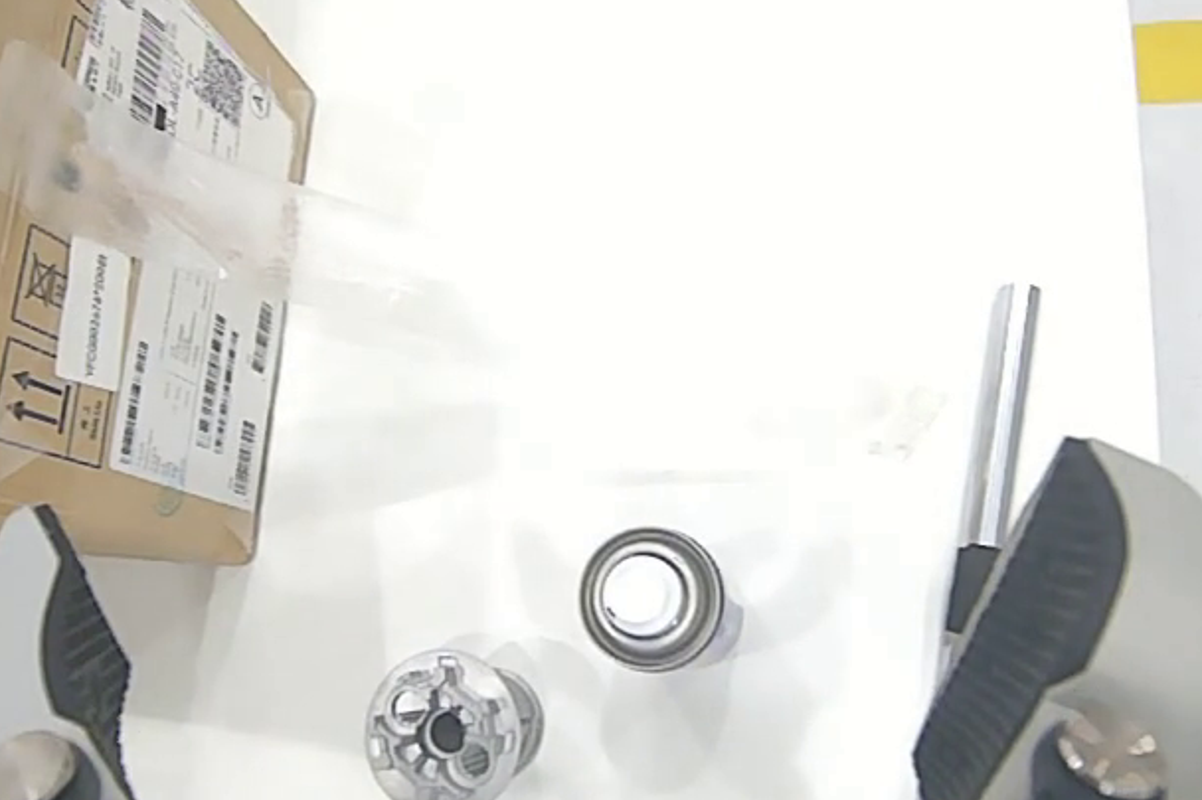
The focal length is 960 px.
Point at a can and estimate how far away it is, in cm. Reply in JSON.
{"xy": [651, 589], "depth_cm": 27.8}
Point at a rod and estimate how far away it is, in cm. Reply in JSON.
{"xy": [997, 411], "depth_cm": 36.2}
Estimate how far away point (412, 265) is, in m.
0.443
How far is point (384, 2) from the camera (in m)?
0.479
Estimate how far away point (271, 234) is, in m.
0.414
